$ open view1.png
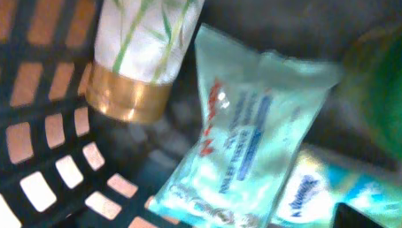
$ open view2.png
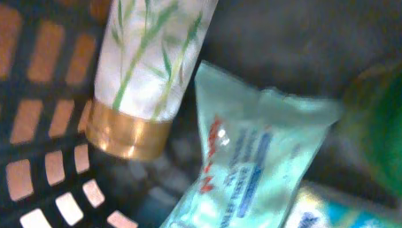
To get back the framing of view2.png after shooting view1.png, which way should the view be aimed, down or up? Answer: up
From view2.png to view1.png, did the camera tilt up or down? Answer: down
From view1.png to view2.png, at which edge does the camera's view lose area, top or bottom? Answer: bottom
